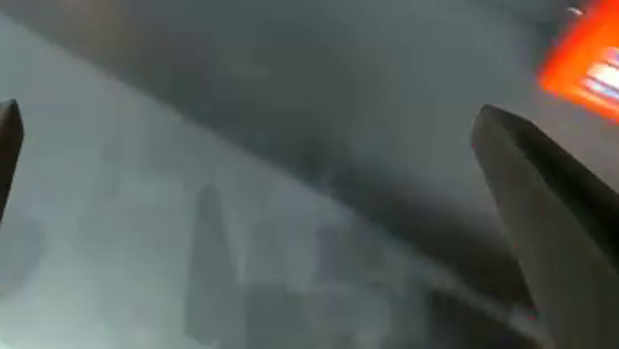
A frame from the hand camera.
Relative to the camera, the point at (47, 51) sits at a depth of 30.5 centimetres.
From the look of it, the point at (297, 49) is 32.7 centimetres from the camera.
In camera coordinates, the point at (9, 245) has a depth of 26.4 centimetres.
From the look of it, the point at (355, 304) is 28.0 centimetres from the camera.
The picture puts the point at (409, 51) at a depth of 33.4 centimetres.
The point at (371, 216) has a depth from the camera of 29.8 centimetres.
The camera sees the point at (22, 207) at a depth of 27.2 centimetres.
